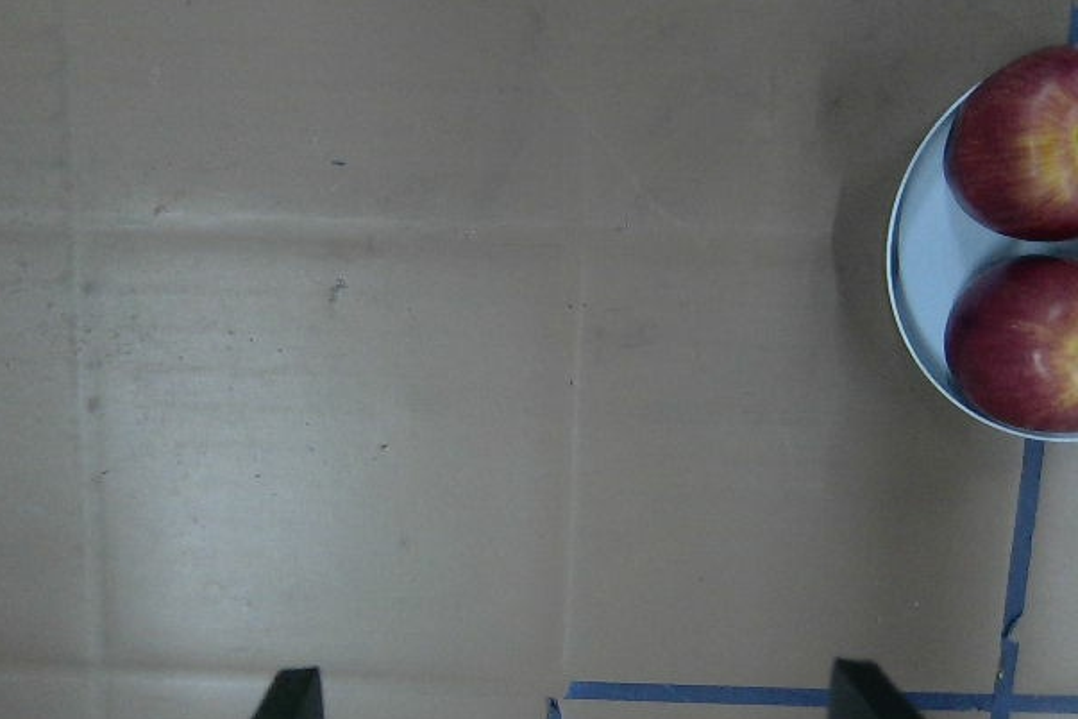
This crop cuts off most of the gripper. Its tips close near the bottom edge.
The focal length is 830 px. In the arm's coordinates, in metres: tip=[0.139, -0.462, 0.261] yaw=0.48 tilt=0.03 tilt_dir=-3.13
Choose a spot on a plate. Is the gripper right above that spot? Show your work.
Plate: at (914, 260)
Where the gripper would land: (550, 459)
Gap right in the image ~ 0.175 m
Gap up in the image ~ 0.095 m
Image right, in the arm's axes = (cos(yaw), sin(yaw)) = (cos(0.48), sin(0.48)) = (0.887, 0.462)
Image up, in the arm's axes = (-sin(yaw), cos(yaw)) = (-0.462, 0.887)
Move = gap right * image right + gap up * image up = 0.175 * (0.887, 0.462) + 0.095 * (-0.462, 0.887) = (0.111, 0.165) m
Target = tip + move = (0.139, -0.462) + (0.111, 0.165) = (0.250, -0.297) m
Distance to move = sqrt(0.111**2 + 0.165**2) = 0.199 m
Lined up (within 0.02 m)? 0.199 >= 0.02, so no
